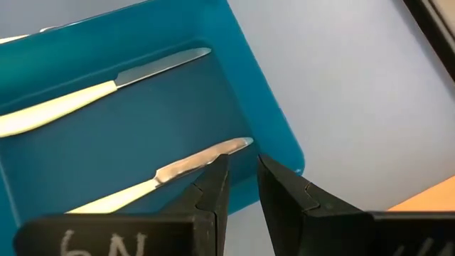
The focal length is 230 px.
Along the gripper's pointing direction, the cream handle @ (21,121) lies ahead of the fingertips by 11 centimeters.
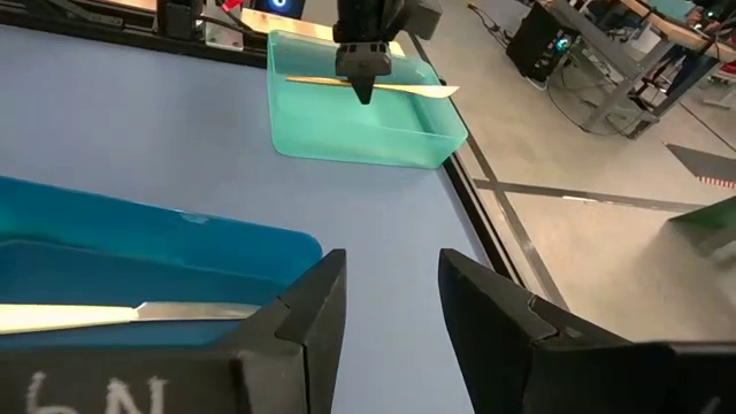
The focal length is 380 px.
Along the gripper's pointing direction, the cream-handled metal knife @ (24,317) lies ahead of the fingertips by 12 centimeters.
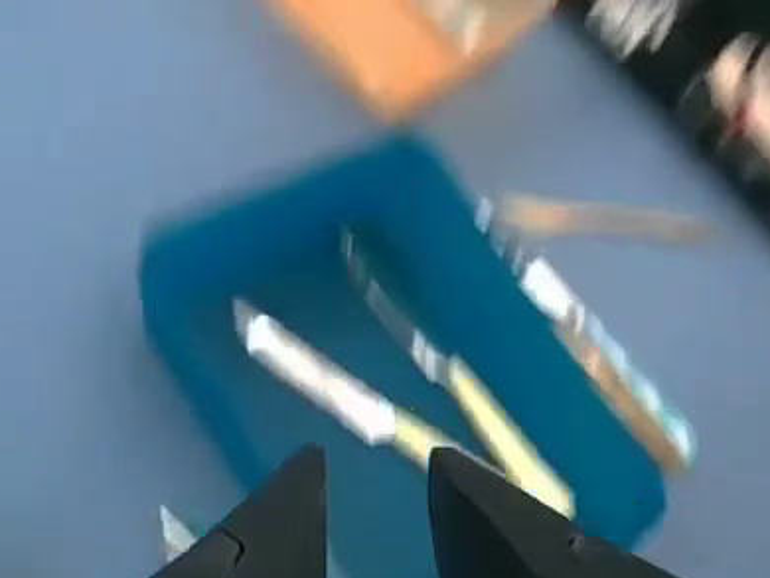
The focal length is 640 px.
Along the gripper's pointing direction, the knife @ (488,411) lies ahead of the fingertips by 25 centimeters.
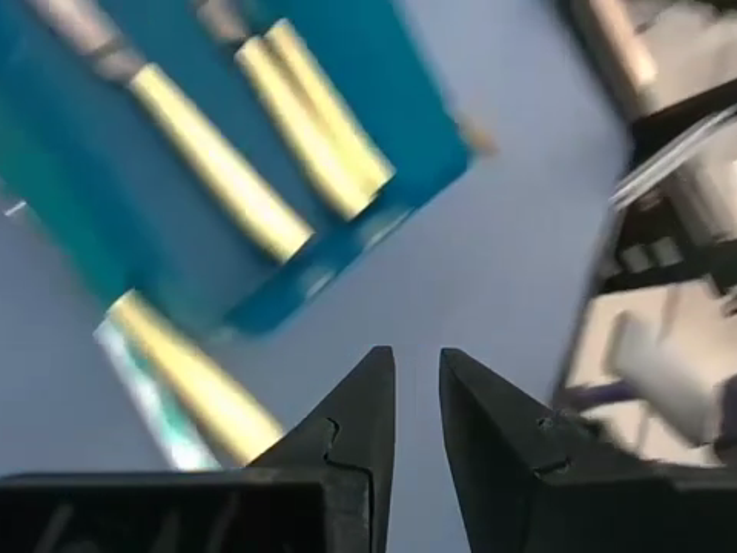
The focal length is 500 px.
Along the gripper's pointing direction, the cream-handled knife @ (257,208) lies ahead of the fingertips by 14 centimeters.
